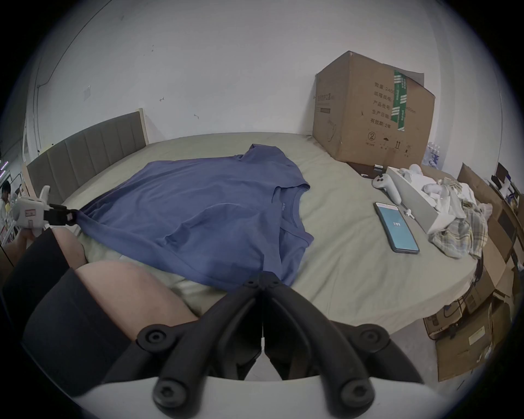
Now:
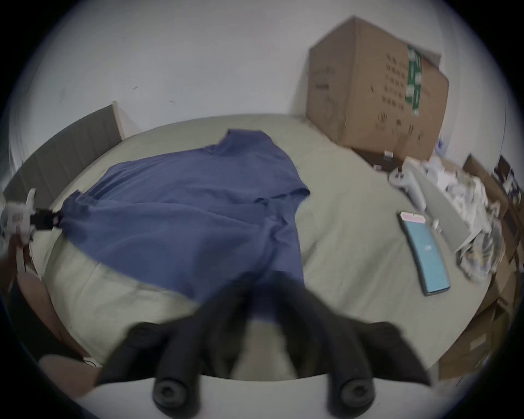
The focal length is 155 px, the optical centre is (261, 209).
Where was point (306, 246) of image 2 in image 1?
[304, 213]
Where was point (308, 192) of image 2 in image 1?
[309, 187]
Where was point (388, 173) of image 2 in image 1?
[372, 179]
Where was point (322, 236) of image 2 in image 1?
[316, 209]
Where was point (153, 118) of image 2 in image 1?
[177, 128]
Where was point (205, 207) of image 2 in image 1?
[242, 190]
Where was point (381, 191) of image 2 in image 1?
[364, 189]
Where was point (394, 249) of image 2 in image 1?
[367, 221]
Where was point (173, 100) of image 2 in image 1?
[197, 114]
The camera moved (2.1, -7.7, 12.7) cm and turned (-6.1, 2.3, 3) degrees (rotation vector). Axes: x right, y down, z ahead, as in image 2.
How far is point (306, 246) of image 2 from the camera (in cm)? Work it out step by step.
In image 1: (304, 213)
Lens distortion: small
With the camera's turn undone = (304, 213) rotated by (6.1, -2.3, -3) degrees = (297, 194)
Disparity in y = 194 - 246 = -52 px
Pixels from centre = 194 - 209 = -15 px
Depth = (focal length × move down - pixels from centre × move ahead) / disparity = (155 × (-7.7) - (-15) × 12.7) / (-52) = (-1193.5 - (-190.5)) / (-52) = -1003 / (-52) = 19.3 cm
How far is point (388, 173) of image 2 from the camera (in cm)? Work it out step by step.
In image 1: (372, 179)
Lens distortion: too large to triangulate
Depth ≈ 33.7 cm
